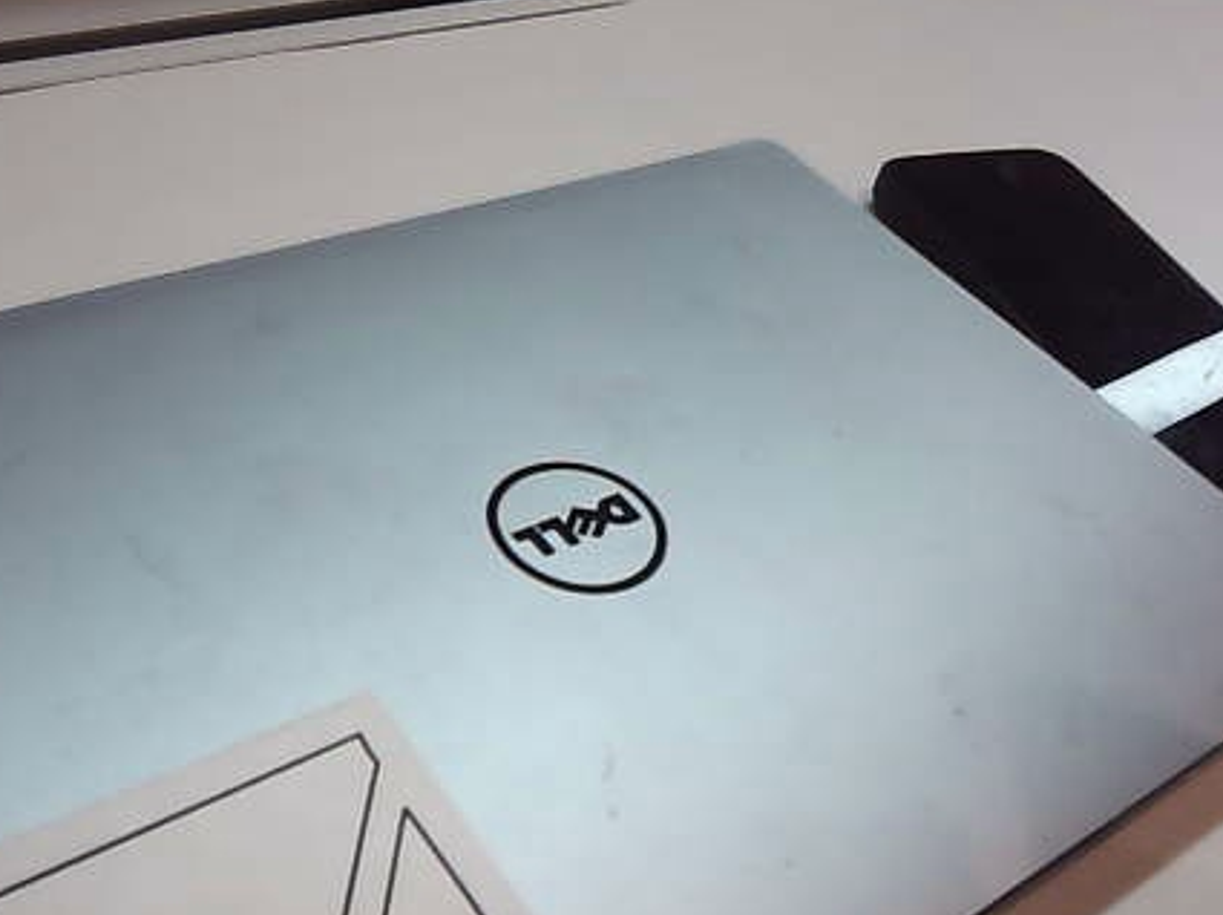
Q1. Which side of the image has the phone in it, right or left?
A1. right

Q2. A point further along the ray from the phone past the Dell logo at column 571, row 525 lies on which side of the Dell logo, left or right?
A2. left

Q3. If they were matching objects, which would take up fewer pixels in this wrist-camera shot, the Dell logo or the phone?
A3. the phone

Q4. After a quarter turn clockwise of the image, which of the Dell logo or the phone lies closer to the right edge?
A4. the phone

